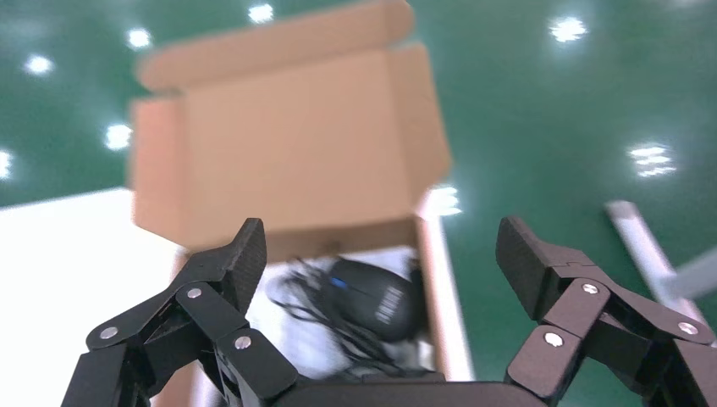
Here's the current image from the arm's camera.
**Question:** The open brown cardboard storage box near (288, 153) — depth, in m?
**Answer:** 0.376m

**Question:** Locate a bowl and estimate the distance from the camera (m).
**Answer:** no bowl visible

